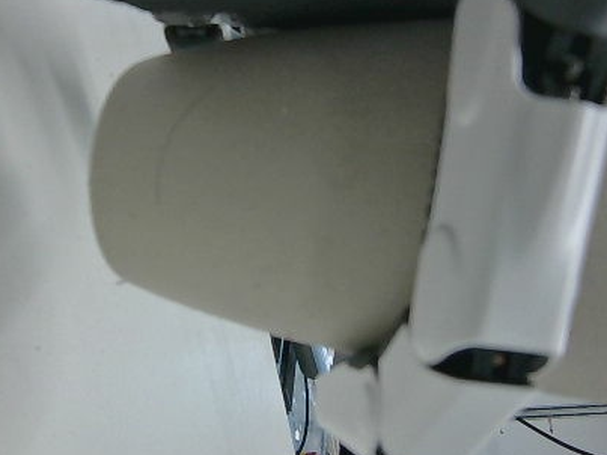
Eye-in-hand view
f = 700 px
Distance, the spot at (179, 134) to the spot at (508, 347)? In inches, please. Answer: 2.6 in
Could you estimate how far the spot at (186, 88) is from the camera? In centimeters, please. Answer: 12.4 cm
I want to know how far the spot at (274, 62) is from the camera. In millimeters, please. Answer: 115 mm
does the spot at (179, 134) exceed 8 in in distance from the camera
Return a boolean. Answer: False
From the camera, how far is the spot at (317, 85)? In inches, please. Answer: 4.3 in
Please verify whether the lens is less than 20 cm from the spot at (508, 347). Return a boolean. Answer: True
